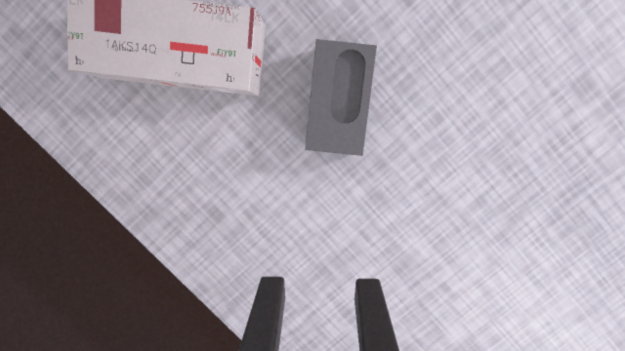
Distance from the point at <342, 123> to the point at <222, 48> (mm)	120
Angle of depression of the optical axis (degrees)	81
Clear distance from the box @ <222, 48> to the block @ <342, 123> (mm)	51
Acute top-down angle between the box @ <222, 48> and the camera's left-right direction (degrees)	6
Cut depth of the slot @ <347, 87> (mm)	8
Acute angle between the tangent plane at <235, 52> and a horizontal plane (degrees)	0
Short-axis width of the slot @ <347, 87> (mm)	27
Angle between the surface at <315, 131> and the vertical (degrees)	90
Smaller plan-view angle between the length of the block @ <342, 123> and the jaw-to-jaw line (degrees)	85
